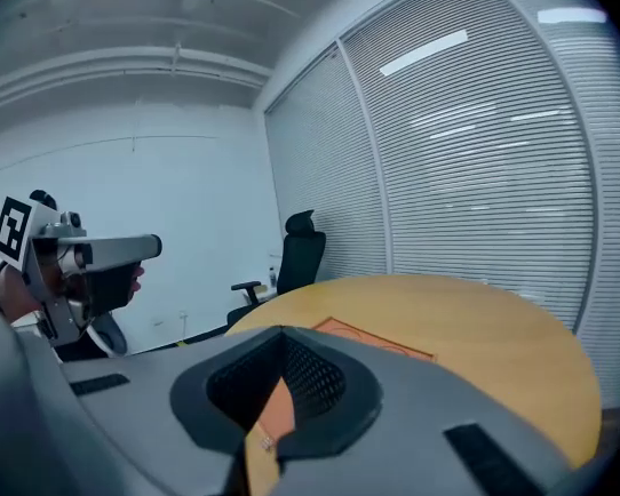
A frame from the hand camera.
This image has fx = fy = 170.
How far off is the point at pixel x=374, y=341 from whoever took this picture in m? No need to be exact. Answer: 0.3 m
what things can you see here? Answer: round wooden table, office chair, window blinds, gripper devices, flat orange item
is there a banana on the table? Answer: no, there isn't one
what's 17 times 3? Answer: 51
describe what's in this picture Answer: a wide-angle view from a grey gripper over a round wooden table in an office, with a black chair, glass panels with blinds and another handheld device on the left.
